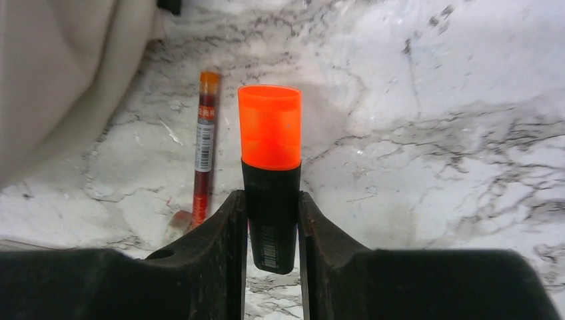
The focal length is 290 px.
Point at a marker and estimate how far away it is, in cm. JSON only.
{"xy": [269, 103], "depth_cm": 11.1}
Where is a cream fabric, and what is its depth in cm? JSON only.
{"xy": [73, 41], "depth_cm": 11.4}
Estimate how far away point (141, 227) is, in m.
0.206
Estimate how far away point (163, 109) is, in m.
0.172
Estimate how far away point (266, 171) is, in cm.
12.5
